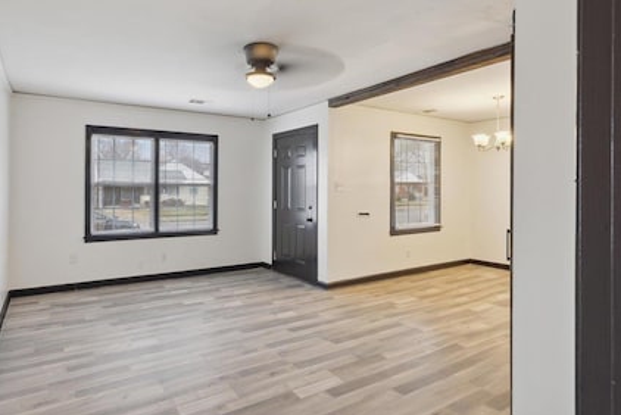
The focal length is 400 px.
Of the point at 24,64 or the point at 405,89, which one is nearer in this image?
the point at 24,64

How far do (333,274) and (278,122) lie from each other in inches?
95.3

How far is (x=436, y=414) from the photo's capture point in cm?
247

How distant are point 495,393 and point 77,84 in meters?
4.59

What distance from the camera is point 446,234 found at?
6741 mm

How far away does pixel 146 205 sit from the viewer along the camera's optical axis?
17.3ft

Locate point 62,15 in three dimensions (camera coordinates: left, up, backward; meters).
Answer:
(1.63, 1.26, -2.38)

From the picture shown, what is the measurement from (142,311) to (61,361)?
1.21 meters

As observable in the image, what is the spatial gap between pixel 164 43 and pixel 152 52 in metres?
0.24

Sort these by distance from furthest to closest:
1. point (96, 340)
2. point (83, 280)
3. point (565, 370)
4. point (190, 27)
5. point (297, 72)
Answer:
point (83, 280)
point (297, 72)
point (96, 340)
point (190, 27)
point (565, 370)

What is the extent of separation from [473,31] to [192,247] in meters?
4.29

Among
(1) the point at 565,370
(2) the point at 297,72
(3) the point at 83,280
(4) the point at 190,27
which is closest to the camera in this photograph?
(1) the point at 565,370

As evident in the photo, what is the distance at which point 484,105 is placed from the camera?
5.64 m

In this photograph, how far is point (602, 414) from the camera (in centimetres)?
52

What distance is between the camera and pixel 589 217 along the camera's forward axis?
0.52 meters

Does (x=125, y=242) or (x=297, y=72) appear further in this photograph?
(x=125, y=242)

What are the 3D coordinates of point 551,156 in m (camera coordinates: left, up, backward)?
(-1.16, 0.26, -2.15)

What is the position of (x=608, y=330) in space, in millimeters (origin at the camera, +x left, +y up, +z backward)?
(-326, -136, -502)

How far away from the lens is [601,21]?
0.50m

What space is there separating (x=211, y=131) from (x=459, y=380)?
4.42 meters

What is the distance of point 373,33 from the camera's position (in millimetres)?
2945

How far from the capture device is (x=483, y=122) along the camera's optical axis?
22.8 ft

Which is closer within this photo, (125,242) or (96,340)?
(96,340)
